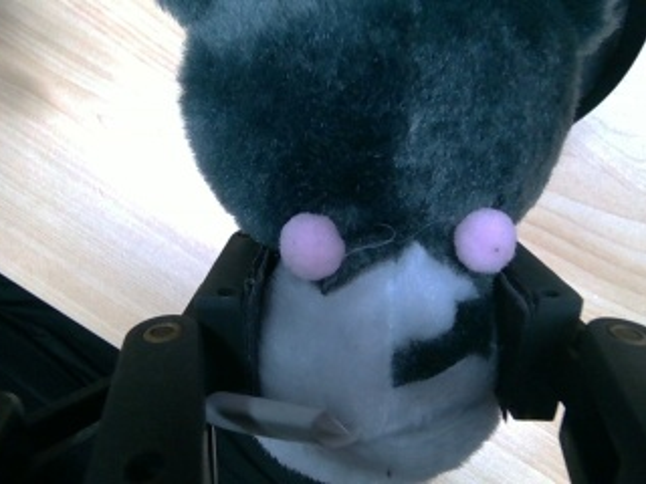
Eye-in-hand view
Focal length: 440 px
the spot at pixel <548, 220> distance to camera: 10 in
depth reading for the spot at pixel <537, 460>: 11 in
range to the spot at pixel <83, 259>: 12 in
range to the spot at pixel <176, 301>: 12 in
the spot at pixel <154, 182> z distance from camera: 11 in
3D dist the spot at pixel <176, 301> to the spot at pixel <287, 166>: 10 in
